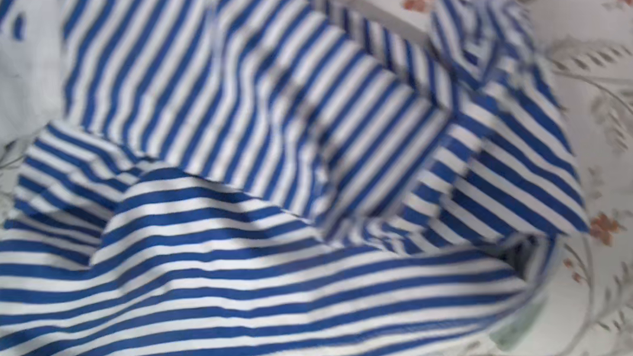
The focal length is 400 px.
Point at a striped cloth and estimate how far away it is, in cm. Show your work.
Location: (298, 191)
Edges: (18, 179), (551, 248)
Size in pixels = sqrt((551 - 18)^2 + (248 - 179)^2) = 537 px
Actual size ≈ 24.7 cm
Distance = focal length * actual size / size in pixels = 400 * 24.7 / 537 = 18.4 cm
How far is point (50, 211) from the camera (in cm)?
18.5
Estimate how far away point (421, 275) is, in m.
0.178
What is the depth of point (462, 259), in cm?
17.0
